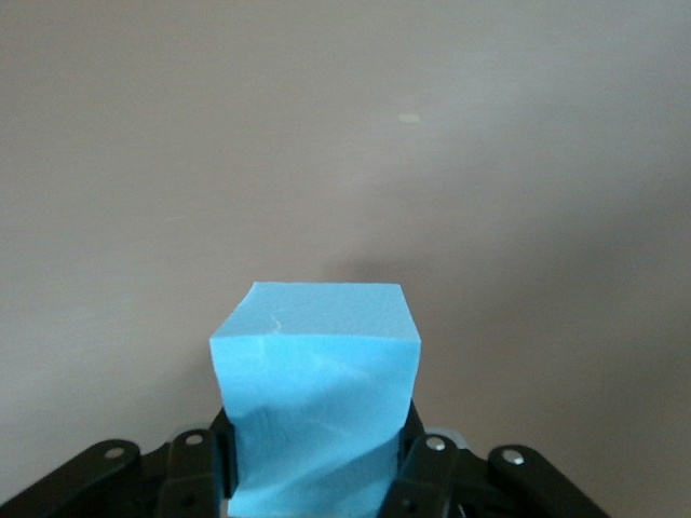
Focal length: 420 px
(1) Compute the depth of the surface at x=436, y=22 in camera coordinates.
[A] 55.7 centimeters [B] 17.1 centimeters [C] 25.3 centimeters [D] 37.6 centimeters
Solution: C
(2) Give me the direct distance from the surface at x=259, y=324 to the surface at x=197, y=213.
[A] 54.7 centimeters [B] 13.4 centimeters [C] 6.6 centimeters [D] 27.1 centimeters
Solution: B
(3) What's the distance to the surface at x=375, y=475 from the camera position?
[A] 12.7 centimeters [B] 3.2 centimeters [C] 6.4 centimeters [D] 1.6 centimeters
Solution: A
